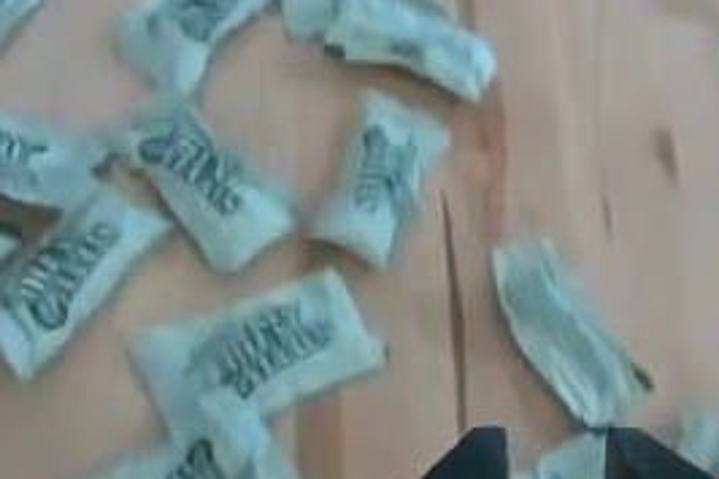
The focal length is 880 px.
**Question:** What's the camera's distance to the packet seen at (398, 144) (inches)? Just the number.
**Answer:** 10.5

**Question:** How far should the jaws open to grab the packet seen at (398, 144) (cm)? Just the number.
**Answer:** 2.4

